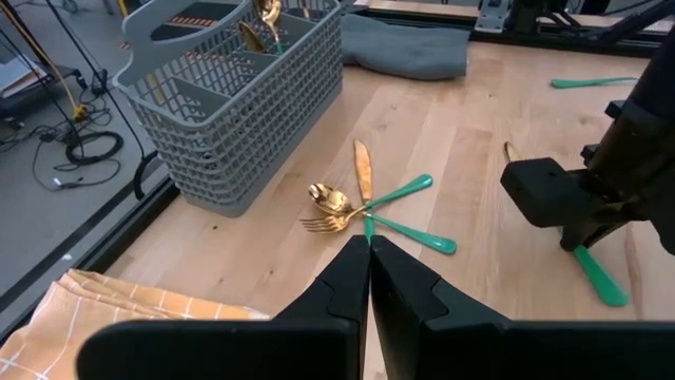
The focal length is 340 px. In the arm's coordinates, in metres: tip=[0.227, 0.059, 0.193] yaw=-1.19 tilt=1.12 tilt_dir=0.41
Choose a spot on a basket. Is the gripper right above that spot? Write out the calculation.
Basket: at (249, 103)
Spot straight below the gripper: below the picture
Offset right in the picture: about -0.114 m
Offset up in the picture: about 0.260 m
Picture right, in the arm's axes = (cos(yaw), sin(yaw)) = (cos(-1.19), sin(-1.19)) = (0.372, -0.928)
Picture up, in the arm's axes = (-sin(yaw), cos(yaw)) = (0.928, 0.372)
Move = offset right * picture right + offset up * picture up = -0.114 * (0.372, -0.928) + 0.260 * (0.928, 0.372) = (0.199, 0.203) m
Target = tip + move = (0.227, 0.059) + (0.199, 0.203) = (0.426, 0.262) m
Distance to move = sqrt(0.199^2 + 0.203^2) = 0.284 m
Lined up (within 0.02 m)? 0.284 >= 0.02, so no
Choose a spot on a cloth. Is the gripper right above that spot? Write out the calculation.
Cloth: at (90, 301)
Spot straight below the gripper: below the picture
Offset right in the picture: about -0.235 m
Offset up in the picture: about 0.072 m
Picture right, in the arm's axes = (cos(yaw), sin(yaw)) = (cos(-1.19), sin(-1.19)) = (0.372, -0.928)
Picture up, in the arm's axes = (-sin(yaw), cos(yaw)) = (0.928, 0.372)
Move = offset right * picture right + offset up * picture up = -0.235 * (0.372, -0.928) + 0.072 * (0.928, 0.372) = (-0.021, 0.245) m
Target = tip + move = (0.227, 0.059) + (-0.021, 0.245) = (0.206, 0.304) m
Distance to move = sqrt((-0.021)^2 + 0.245^2) = 0.246 m
Lined up (within 0.02 m)? 0.246 >= 0.02, so no
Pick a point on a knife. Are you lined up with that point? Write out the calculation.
Knife: at (364, 169)
Spot straight below the gripper: below the picture
Offset right in the picture: about 0.007 m
Offset up in the picture: about 0.261 m
Picture right, in the arm's axes = (cos(yaw), sin(yaw)) = (cos(-1.19), sin(-1.19)) = (0.372, -0.928)
Picture up, in the arm's axes = (-sin(yaw), cos(yaw)) = (0.928, 0.372)
Move = offset right * picture right + offset up * picture up = 0.007 * (0.372, -0.928) + 0.261 * (0.928, 0.372) = (0.245, 0.091) m
Target = tip + move = (0.227, 0.059) + (0.245, 0.091) = (0.472, 0.150) m
Distance to move = sqrt(0.245^2 + 0.091^2) = 0.261 m
Lined up (within 0.02 m)? 0.261 >= 0.02, so no
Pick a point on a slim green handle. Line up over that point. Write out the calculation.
Slim green handle: at (613, 295)
Spot straight below the gripper: below the picture
Offset right in the picture: about 0.219 m
Offset up in the picture: about 0.082 m
Picture right, in the arm's axes = (cos(yaw), sin(yaw)) = (cos(-1.19), sin(-1.19)) = (0.372, -0.928)
Picture up, in the arm's axes = (-sin(yaw), cos(yaw)) = (0.928, 0.372)
Move = offset right * picture right + offset up * picture up = 0.219 * (0.372, -0.928) + 0.082 * (0.928, 0.372) = (0.158, -0.173) m
Target = tip + move = (0.227, 0.059) + (0.158, -0.173) = (0.385, -0.114) m
Distance to move = sqrt(0.158^2 + (-0.173)^2) = 0.234 m
Lined up already (within 0.02 m)? 0.234 >= 0.02, so no
